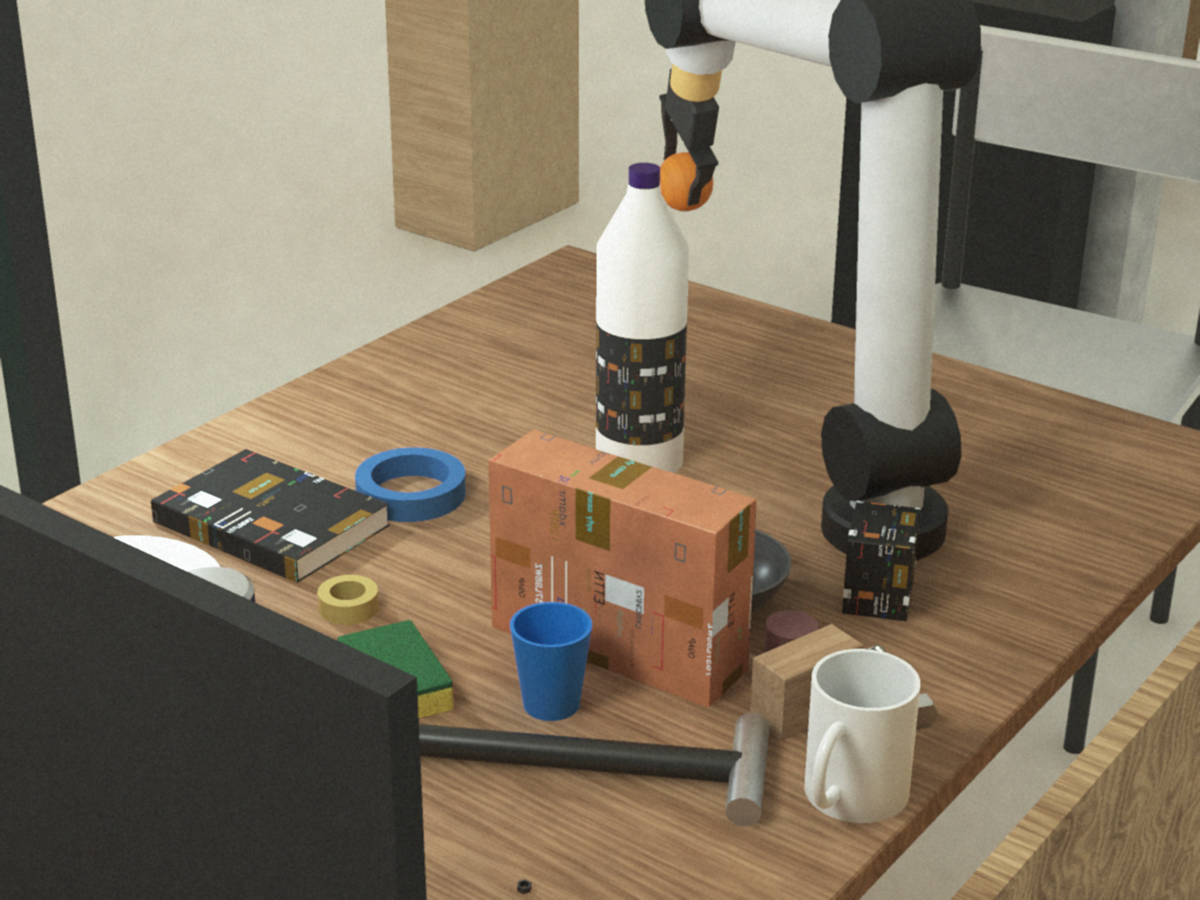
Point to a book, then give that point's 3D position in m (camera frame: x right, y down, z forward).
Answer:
(270, 514), at (-0.308, 0.060, 1.864)

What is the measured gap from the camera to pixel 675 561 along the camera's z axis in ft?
5.23

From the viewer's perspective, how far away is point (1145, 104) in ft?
8.86

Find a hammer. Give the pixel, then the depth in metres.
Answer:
[622, 757], 1.544 metres

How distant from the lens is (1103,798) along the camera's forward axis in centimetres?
128.7

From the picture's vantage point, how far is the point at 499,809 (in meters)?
1.52

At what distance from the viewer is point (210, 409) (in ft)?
11.83

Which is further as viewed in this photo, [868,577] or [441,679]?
[868,577]

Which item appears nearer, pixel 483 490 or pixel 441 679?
pixel 441 679

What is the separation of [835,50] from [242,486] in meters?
0.69

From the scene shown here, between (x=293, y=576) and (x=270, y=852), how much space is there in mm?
810

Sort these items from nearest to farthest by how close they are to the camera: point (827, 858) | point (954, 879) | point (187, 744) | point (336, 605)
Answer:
point (187, 744), point (827, 858), point (336, 605), point (954, 879)

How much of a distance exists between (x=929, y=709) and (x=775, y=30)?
2.067ft

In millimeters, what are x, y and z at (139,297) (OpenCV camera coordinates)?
(-934, -309, 4044)

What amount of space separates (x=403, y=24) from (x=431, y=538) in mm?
2474

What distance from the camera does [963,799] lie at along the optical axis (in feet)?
8.61

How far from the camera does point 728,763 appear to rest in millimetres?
1535

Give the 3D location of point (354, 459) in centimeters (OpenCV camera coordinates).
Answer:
(-24.8, 1.0, 201.1)

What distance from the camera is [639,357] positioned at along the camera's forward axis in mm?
1911
